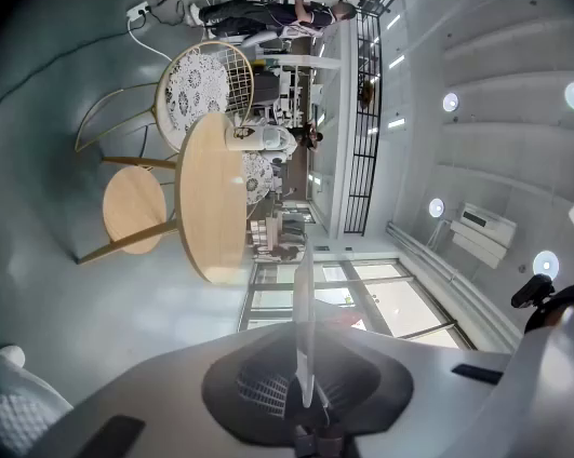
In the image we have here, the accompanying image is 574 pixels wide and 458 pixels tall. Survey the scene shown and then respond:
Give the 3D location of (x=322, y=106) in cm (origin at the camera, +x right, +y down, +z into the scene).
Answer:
(100.4, -379.9, 434.8)

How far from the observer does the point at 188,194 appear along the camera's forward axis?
32.2 centimetres

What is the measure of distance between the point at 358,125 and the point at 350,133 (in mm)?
540

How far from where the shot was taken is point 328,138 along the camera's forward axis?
4647mm

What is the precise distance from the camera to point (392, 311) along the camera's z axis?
104.88 inches

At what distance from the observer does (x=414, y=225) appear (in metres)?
4.408

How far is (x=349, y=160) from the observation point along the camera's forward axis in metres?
4.173

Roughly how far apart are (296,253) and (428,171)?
4.686 m

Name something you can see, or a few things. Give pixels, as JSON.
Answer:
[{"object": "plate", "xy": [305, 313]}]

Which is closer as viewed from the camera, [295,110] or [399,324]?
[399,324]

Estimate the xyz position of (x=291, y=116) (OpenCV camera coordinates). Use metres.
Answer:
(0.061, -3.042, 3.968)

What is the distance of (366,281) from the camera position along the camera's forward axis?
3446mm

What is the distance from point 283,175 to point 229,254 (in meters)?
6.148

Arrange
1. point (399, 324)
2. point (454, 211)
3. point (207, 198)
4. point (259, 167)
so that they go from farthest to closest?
point (454, 211) → point (399, 324) → point (259, 167) → point (207, 198)

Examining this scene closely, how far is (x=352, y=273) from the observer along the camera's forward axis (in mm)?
3776

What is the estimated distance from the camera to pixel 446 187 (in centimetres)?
325.1

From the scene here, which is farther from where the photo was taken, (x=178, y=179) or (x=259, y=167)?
(x=259, y=167)

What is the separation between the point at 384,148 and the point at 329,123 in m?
1.809
